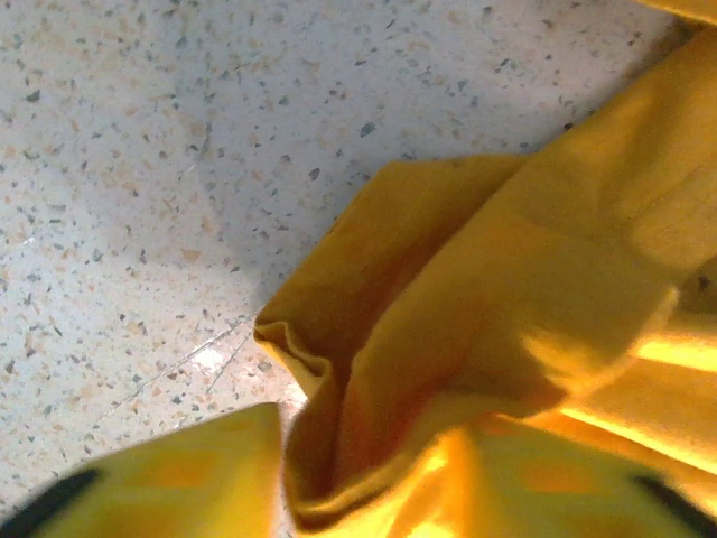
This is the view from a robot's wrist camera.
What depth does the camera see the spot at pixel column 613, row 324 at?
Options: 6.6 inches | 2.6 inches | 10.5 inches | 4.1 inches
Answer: 4.1 inches
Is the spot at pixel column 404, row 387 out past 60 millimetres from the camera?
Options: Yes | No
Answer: Yes
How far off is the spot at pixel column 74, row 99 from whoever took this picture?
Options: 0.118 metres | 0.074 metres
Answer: 0.118 metres
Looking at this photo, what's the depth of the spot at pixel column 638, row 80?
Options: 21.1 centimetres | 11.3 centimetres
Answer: 11.3 centimetres
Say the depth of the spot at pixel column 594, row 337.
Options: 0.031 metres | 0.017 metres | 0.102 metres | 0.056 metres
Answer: 0.102 metres
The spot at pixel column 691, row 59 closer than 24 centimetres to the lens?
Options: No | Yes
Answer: Yes
